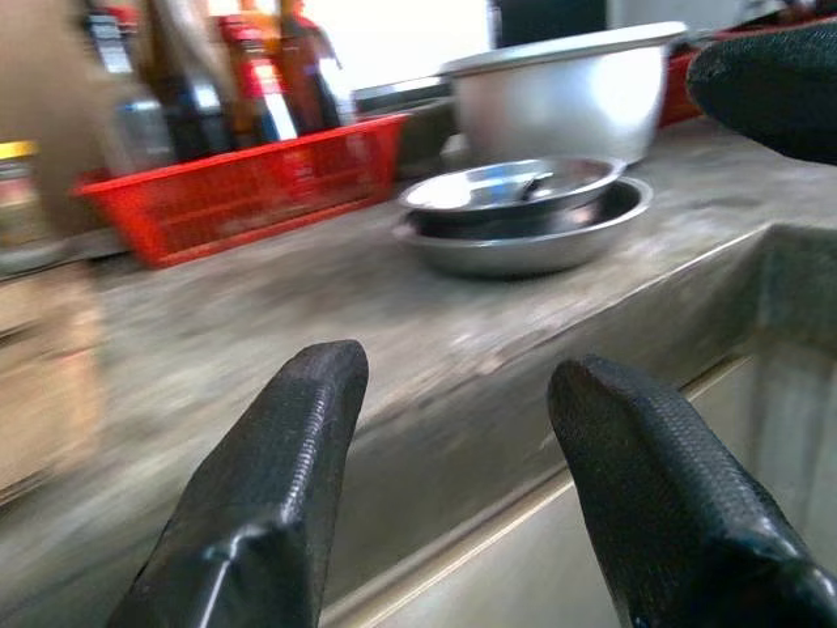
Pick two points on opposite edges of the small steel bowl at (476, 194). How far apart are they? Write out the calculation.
True span ≈ 13.3 cm
Endpoints: (400, 203), (618, 178)
Span in pixels = sqrt((618 - 400)^2 + (203 - 178)^2) = 219 px
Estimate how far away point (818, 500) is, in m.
0.39
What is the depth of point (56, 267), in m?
0.52
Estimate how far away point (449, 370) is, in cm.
22.6
